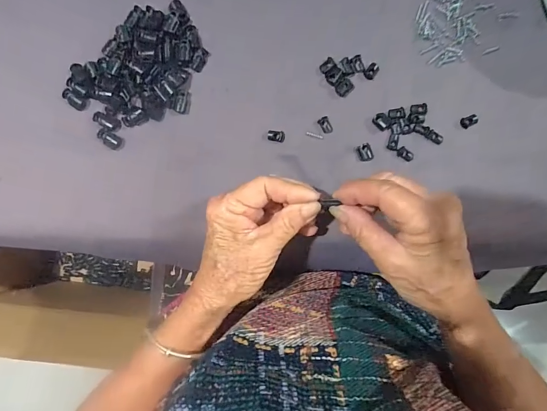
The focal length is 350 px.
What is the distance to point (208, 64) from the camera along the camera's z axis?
690 mm

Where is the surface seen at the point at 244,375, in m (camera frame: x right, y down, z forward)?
(-0.020, 0.114, 0.232)

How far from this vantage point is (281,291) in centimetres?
33.7

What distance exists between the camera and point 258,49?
691 mm

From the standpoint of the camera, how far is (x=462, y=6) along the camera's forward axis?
312mm

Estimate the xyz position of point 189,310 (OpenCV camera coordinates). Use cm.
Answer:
(-6.2, 7.8, 25.9)

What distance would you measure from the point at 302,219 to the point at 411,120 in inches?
5.68

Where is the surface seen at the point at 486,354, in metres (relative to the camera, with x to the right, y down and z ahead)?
(0.147, 0.103, 0.239)

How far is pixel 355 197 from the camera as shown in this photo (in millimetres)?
244

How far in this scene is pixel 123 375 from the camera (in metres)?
0.268

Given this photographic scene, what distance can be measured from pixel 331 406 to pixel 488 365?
0.374 ft

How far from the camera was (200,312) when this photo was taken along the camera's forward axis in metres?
0.258

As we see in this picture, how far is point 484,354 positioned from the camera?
0.785 ft

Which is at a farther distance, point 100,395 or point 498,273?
point 498,273

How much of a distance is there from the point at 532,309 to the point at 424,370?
3.103 feet

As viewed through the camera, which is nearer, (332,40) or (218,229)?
(218,229)

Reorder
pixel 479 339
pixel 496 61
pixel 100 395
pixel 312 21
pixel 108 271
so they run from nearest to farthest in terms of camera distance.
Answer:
pixel 479 339 → pixel 100 395 → pixel 496 61 → pixel 312 21 → pixel 108 271

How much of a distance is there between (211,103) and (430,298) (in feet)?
1.955

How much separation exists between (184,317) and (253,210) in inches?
3.75

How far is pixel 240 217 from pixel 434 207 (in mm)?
130

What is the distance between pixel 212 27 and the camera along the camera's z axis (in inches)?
26.06

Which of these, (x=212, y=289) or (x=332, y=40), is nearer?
(x=212, y=289)

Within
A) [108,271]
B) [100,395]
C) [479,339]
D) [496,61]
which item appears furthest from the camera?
[108,271]
